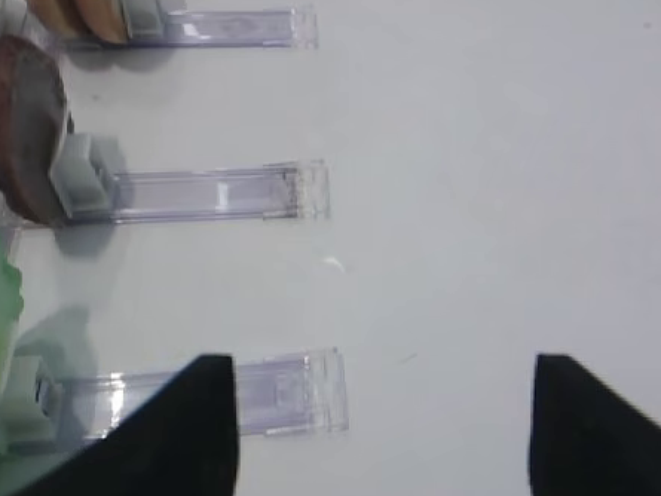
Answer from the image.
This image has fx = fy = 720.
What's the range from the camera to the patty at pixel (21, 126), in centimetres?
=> 34.1 centimetres or so.
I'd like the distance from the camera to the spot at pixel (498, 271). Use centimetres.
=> The depth is 38.7 centimetres.
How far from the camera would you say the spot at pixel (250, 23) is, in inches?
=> The spot at pixel (250, 23) sits about 20.1 inches away.
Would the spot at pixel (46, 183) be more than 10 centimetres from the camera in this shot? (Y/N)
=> Y
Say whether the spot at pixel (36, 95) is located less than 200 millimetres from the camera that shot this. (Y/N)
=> N
